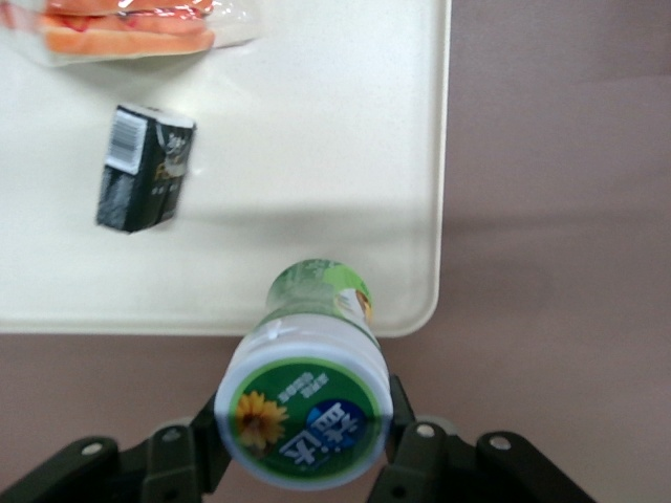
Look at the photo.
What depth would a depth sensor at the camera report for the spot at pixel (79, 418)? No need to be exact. About 0.35 m.
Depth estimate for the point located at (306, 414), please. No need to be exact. About 0.12 m.
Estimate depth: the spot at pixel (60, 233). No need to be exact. About 0.30 m.
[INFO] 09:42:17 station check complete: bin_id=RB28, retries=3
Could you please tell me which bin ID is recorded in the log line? RB28
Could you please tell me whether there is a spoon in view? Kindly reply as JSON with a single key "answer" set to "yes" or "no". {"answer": "no"}
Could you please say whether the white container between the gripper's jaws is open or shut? The container is shut.
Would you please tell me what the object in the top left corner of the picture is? It is a hot-dog-like food item in clear plastic packaging.
